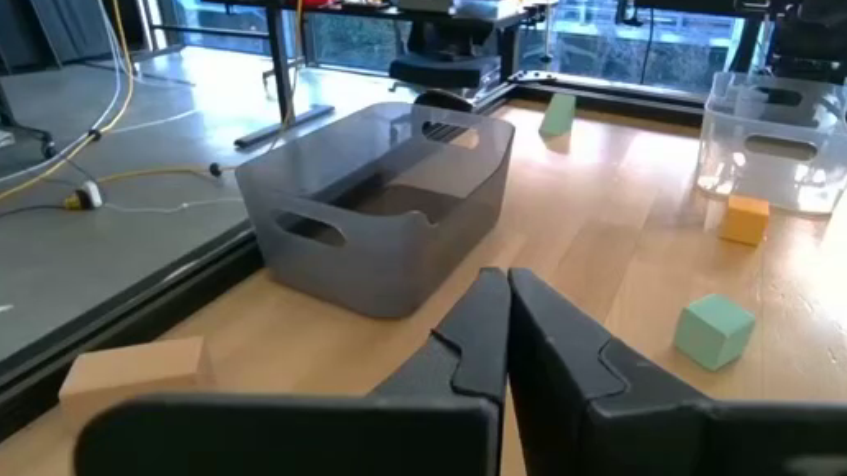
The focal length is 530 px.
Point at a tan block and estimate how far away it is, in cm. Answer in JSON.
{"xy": [163, 366], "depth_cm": 26.9}
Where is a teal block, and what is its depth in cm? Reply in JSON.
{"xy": [718, 324], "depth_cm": 30.7}
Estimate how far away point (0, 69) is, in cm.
360.3
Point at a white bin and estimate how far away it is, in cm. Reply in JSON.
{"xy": [783, 153], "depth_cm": 48.4}
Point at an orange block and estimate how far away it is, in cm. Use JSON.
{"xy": [746, 217], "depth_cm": 43.7}
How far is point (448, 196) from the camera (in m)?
0.506
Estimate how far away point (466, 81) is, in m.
2.426
